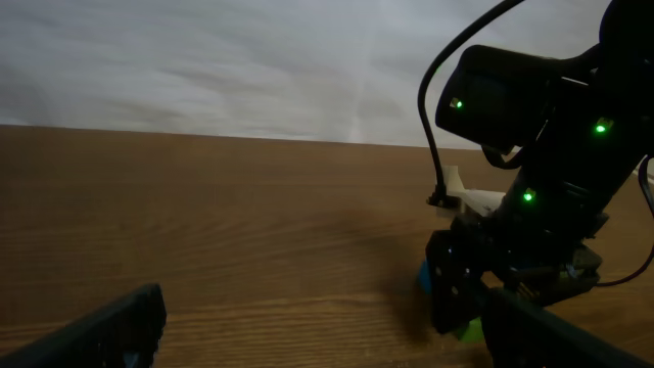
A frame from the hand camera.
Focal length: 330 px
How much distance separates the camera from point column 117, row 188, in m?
About 0.430 m from the camera.
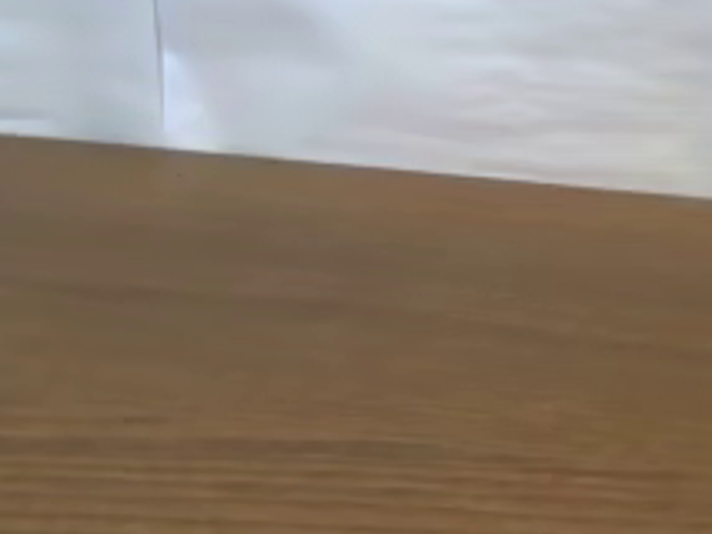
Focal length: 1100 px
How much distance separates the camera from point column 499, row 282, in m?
About 0.533 m from the camera.
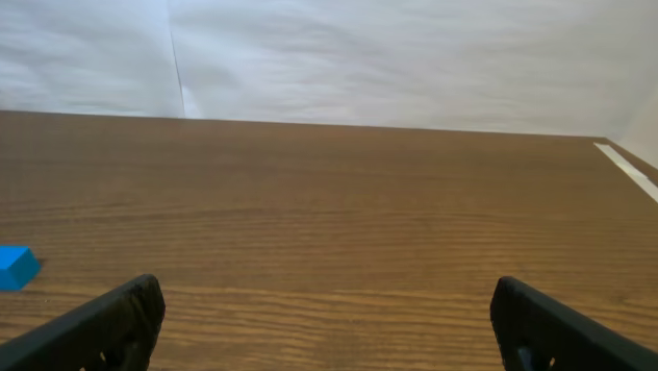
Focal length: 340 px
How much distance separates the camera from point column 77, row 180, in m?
About 0.437 m from the camera.
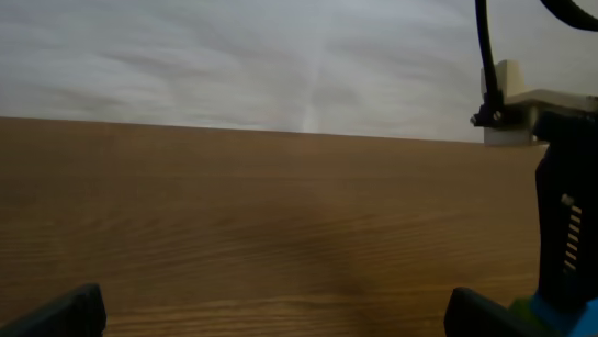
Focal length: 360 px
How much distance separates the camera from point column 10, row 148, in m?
About 0.448 m from the camera.
